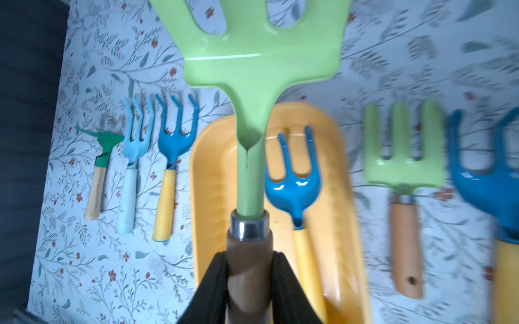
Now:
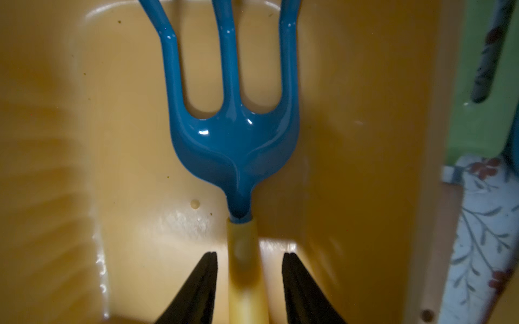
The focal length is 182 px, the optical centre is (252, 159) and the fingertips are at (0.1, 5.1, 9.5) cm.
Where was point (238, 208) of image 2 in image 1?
[296, 222]
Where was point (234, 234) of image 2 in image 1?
[296, 235]
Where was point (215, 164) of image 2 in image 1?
[284, 202]
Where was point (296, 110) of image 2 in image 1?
[318, 175]
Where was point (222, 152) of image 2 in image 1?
[286, 196]
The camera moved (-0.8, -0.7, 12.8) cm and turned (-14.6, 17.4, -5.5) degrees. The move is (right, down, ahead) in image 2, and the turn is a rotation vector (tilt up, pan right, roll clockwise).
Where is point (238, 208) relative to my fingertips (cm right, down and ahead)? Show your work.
Match in image 1: (296, 222)
Lens distortion: small, but non-square pixels can throw off triangulation
Depth ≈ 10.2 cm
Right of the camera = (x - centre x) * depth / focal length = (238 - 252) * 10.2 / 182 = -0.8 cm
Down from the camera = (y - centre y) * depth / focal length = (208 - 159) * 10.2 / 182 = 2.7 cm
Offset = (right, down, depth) - fingertips = (-0.8, 2.7, 10.2) - (0.1, 5.1, 9.5) = (-0.9, -2.4, 0.7) cm
Would the fingertips close on that exact spot? no
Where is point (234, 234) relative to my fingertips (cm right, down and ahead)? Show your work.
Match in image 1: (296, 235)
Lens distortion: small, but non-square pixels can throw off triangulation
Depth ≈ 9.8 cm
Right of the camera ≈ -1.0 cm
Down from the camera ≈ 3.8 cm
Offset = (right, down, depth) - fingertips = (-1.0, 3.8, 9.8) - (0.1, 5.1, 9.5) = (-1.1, -1.3, 0.3) cm
Would the fingertips close on that exact spot? maybe
